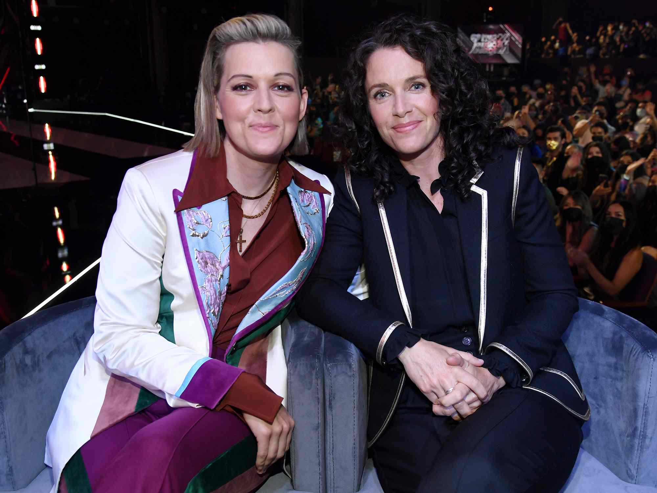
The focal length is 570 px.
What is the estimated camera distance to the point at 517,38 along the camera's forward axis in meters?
3.28

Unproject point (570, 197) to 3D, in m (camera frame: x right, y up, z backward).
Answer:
(1.45, 0.29, -3.38)

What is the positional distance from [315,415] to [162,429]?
397 mm

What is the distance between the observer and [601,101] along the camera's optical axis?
325 centimetres

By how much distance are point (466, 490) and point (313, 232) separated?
0.77 m

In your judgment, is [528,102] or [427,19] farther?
[528,102]

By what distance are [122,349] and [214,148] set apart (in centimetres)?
58

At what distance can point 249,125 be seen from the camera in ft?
4.87

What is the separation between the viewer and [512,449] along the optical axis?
1.24 metres

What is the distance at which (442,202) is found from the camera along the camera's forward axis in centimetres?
159

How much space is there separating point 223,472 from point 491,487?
1.93ft

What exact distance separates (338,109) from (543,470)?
120 centimetres

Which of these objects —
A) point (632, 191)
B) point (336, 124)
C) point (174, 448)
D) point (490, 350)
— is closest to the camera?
point (174, 448)

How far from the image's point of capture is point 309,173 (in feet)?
5.72

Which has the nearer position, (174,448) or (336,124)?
(174,448)

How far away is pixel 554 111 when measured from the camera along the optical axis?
11.0 feet

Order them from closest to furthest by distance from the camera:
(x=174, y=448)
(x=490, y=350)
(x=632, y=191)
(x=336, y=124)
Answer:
(x=174, y=448), (x=490, y=350), (x=336, y=124), (x=632, y=191)

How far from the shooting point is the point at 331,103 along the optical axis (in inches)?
134

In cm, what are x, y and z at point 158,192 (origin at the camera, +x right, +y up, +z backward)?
(-42, 13, -140)

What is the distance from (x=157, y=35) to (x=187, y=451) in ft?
11.8

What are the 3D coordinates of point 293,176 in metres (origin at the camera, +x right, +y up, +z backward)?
(-0.10, 0.21, -1.67)

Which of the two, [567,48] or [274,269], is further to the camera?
[567,48]

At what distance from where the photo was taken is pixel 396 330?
150 centimetres
